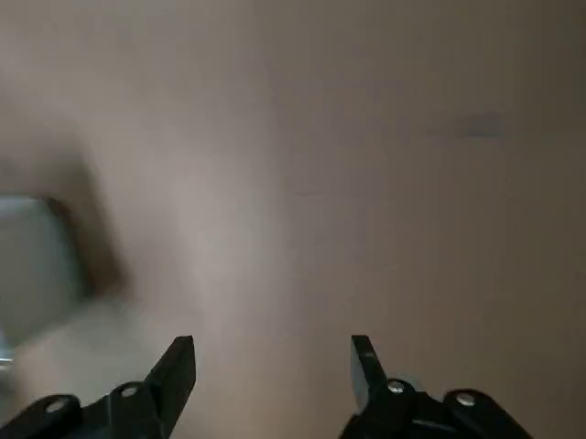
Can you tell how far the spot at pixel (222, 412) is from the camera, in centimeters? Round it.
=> around 51 cm
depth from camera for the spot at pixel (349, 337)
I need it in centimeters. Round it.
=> around 39 cm
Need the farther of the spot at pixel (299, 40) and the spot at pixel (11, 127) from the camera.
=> the spot at pixel (11, 127)
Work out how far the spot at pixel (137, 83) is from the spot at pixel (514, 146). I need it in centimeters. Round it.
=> around 36 cm
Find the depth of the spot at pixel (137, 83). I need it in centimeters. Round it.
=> around 37 cm
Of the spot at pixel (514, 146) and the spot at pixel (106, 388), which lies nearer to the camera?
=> the spot at pixel (514, 146)
